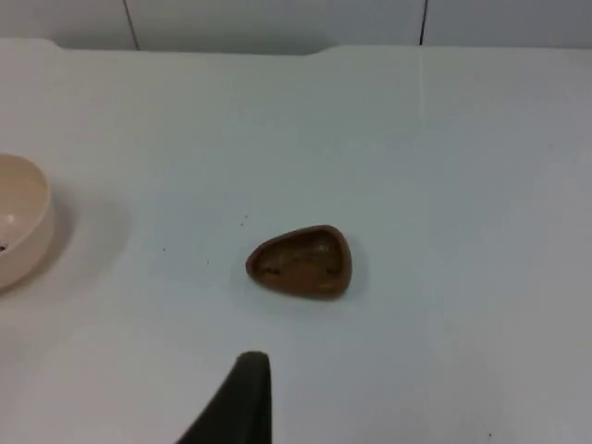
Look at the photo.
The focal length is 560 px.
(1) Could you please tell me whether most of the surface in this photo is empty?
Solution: Yes, most of the surface is empty.
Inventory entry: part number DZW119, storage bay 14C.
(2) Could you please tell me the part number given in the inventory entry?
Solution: The part number is DZW119.
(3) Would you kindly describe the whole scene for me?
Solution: A small, hollow brown object with a glossy look lies on its side near the middle of a pale, mostly bare surface. Part of a cream-coloured round container shows at the left edge, and a dark piece, probably part of the gripper, reaches in from the bottom.
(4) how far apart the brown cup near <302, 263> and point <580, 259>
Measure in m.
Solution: 0.259 m
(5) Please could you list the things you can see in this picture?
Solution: I can see a hollow brown object, part of a cream round container, a pale surface and a dark piece that is probably part of the gripper.
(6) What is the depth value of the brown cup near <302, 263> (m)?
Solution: 0.513 m
